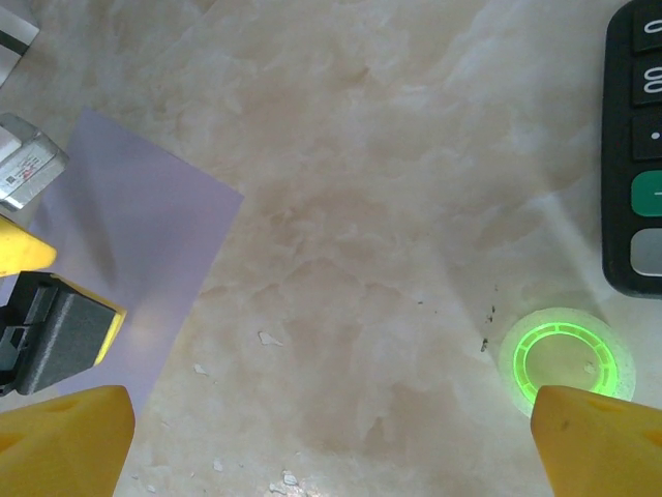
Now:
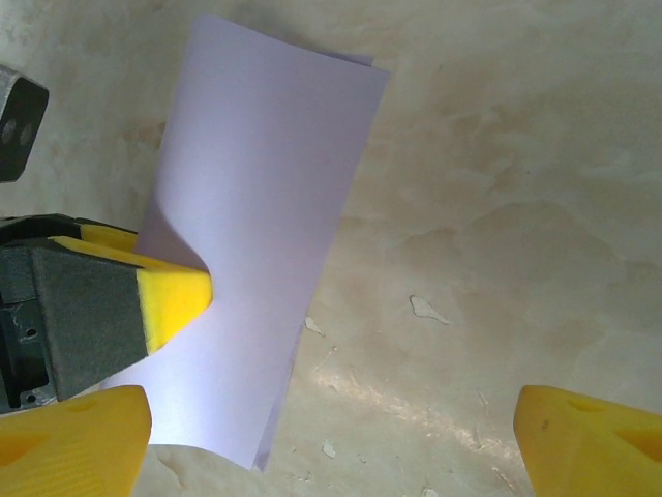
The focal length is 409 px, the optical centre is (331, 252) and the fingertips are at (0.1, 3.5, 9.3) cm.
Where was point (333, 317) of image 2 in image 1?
[212, 359]
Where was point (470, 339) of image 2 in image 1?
[295, 352]
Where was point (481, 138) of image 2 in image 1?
[286, 225]
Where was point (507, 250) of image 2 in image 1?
[307, 289]
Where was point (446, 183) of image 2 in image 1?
[270, 255]
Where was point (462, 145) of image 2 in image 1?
[277, 231]
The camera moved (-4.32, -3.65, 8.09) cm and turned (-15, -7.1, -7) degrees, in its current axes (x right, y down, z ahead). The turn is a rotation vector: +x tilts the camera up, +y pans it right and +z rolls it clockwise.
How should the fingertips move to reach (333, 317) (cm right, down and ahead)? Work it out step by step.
Match in image 1: (212, 359)
Lens distortion: small
Without the rotation = (212, 359) rotated by (15, 7.1, 7) degrees = (263, 237)
Shift in y = 237 - 317 = -80 px
Pixels from centre = 237 - 252 = -15 px
Depth = (focal length * move down - pixels from centre * move ahead) / shift = (409 * (-3.65) - (-15) * 8.09) / (-80) = (-1492.85 - (-121.35)) / (-80) = -1371.5 / (-80) = 17.1 cm
Right of the camera = (x - centre x) * depth / focal length = (333 - 331) * 17.1 / 409 = 0.1 cm
Down from the camera = (y - centre y) * depth / focal length = (317 - 252) * 17.1 / 409 = 2.7 cm
From the fingertips = (right, down, depth) - fingertips = (0.1, 2.7, 17.1) - (0.1, 3.5, 9.3) = (0.0, -0.8, 7.8) cm
Between the fingers? no
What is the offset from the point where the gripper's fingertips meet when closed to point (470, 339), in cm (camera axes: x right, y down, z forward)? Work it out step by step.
Match in image 1: (295, 352)
Lens distortion: small
Without the rotation = (295, 352) rotated by (15, 7.1, 7) degrees = (341, 241)
Shift in x = 341 - 470 = -129 px
Pixels from centre = 341 - 331 = 10 px
Depth = (focal length * move right - pixels from centre * move ahead) / shift = (409 * (-4.32) - 10 * 8.09) / (-129) = (-1766.88 - 80.9) / (-129) = -1847.78 / (-129) = 14.3 cm
Right of the camera = (x - centre x) * depth / focal length = (470 - 331) * 14.3 / 409 = 4.9 cm
Down from the camera = (y - centre y) * depth / focal length = (339 - 252) * 14.3 / 409 = 3.0 cm
From the fingertips = (right, down, depth) - fingertips = (4.9, 3.0, 14.3) - (0.1, 3.5, 9.3) = (4.8, -0.5, 5.0) cm
Between the fingers? no
